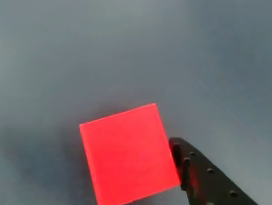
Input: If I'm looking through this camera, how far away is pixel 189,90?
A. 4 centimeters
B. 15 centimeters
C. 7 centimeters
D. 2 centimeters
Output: B
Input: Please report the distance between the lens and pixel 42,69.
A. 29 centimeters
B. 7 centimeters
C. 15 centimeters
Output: C
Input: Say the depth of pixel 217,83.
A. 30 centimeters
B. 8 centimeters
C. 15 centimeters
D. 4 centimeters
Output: C
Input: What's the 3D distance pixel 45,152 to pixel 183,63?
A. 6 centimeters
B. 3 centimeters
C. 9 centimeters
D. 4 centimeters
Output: C
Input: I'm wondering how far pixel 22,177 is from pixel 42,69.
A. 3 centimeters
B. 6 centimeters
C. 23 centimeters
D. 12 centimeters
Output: B
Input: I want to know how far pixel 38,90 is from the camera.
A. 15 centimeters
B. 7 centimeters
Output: A
